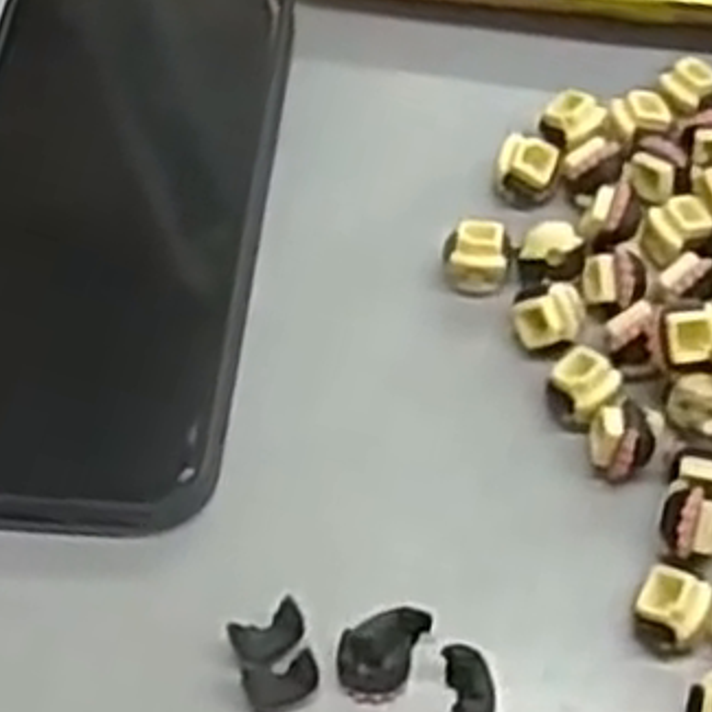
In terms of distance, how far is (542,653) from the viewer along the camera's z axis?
1.051 ft

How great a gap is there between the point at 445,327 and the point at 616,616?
3.08 inches

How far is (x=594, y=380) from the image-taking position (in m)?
0.335

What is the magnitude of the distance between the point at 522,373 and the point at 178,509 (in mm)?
84

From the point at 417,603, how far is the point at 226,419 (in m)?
0.060

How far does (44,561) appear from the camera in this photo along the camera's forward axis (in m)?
0.343

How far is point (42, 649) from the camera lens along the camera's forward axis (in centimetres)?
33.6

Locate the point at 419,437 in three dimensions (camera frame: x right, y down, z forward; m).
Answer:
(0.015, 0.018, 0.343)

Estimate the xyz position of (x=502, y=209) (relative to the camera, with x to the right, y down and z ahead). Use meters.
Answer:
(0.037, -0.037, 0.368)

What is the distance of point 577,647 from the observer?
1.053 ft

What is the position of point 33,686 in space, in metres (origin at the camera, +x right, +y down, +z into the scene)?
(-0.068, 0.070, 0.333)

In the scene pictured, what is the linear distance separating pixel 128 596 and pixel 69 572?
0.015 metres

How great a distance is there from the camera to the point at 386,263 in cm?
36.5

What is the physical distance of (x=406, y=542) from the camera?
0.332 meters

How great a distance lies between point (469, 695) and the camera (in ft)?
1.034

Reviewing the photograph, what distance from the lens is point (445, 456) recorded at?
1.119 ft

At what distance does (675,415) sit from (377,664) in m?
0.085
